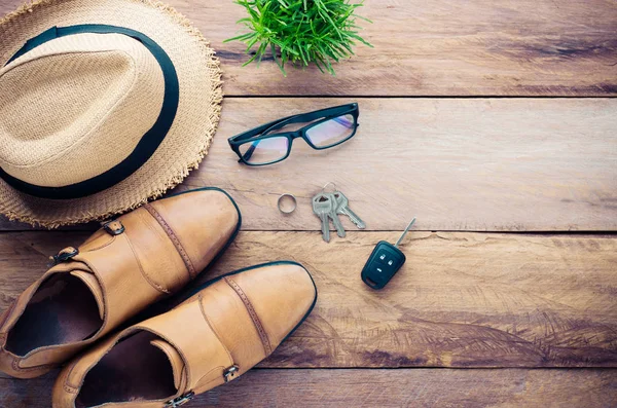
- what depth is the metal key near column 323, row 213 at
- ~0.638 m
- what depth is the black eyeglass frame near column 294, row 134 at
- ~0.625 m
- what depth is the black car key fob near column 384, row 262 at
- ~0.629 m
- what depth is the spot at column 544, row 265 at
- ~0.650 m
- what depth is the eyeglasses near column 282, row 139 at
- ~0.632 m
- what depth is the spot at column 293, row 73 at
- ~0.645 m
